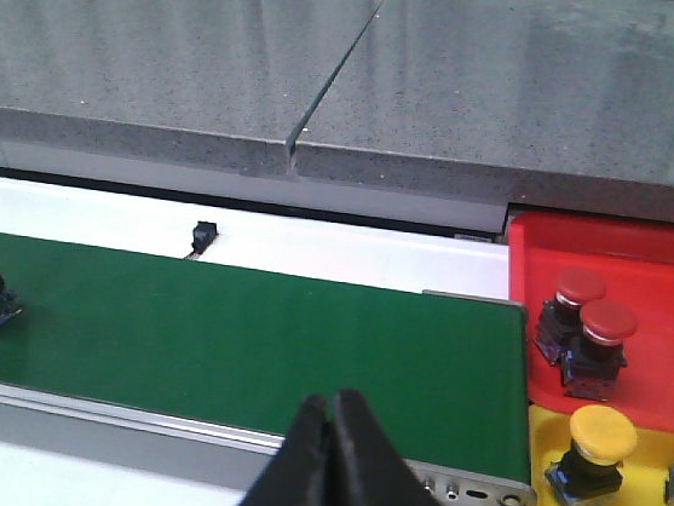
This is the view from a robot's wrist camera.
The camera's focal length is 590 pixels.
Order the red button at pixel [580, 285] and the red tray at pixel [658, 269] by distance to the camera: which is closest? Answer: the red button
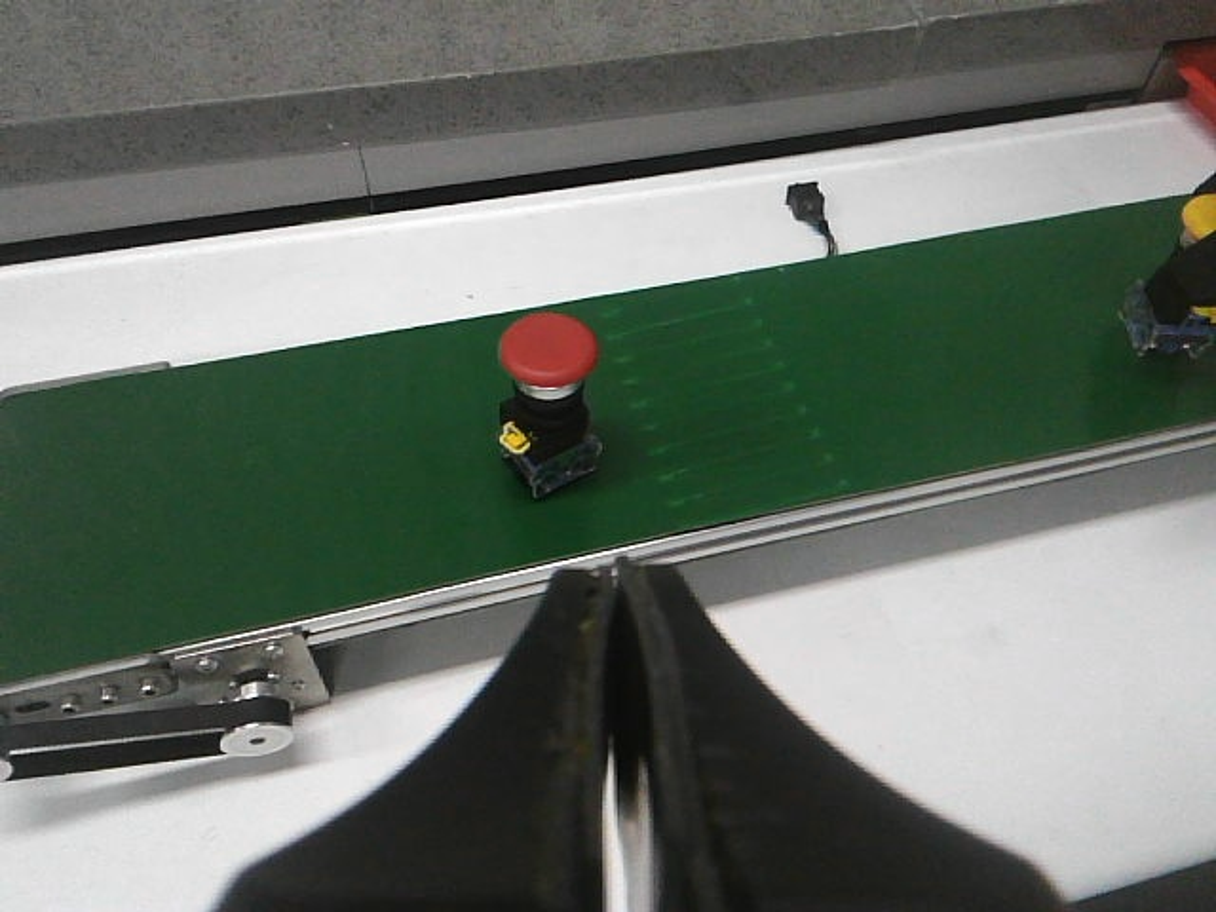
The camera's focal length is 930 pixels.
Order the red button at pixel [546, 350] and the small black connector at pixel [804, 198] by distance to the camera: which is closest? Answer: the red button
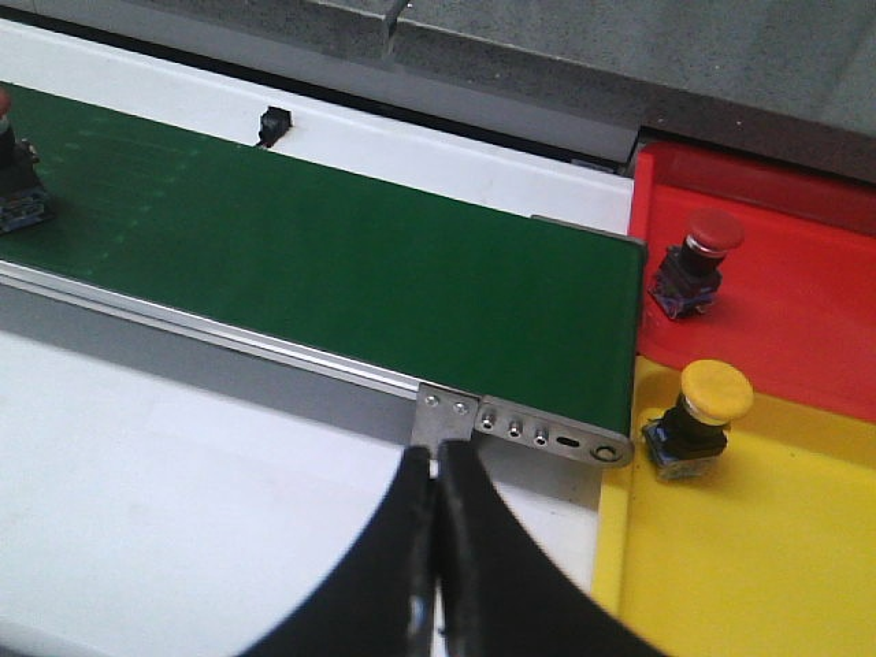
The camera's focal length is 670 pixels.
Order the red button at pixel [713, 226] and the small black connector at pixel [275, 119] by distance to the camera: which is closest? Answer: the red button
